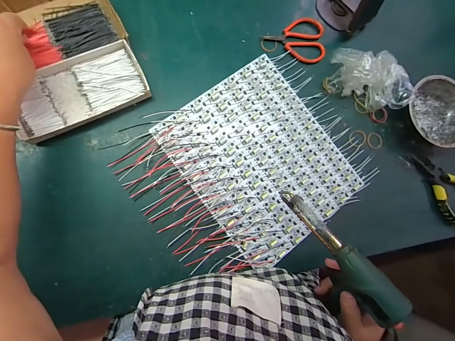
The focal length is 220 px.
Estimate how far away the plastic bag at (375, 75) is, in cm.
38.1
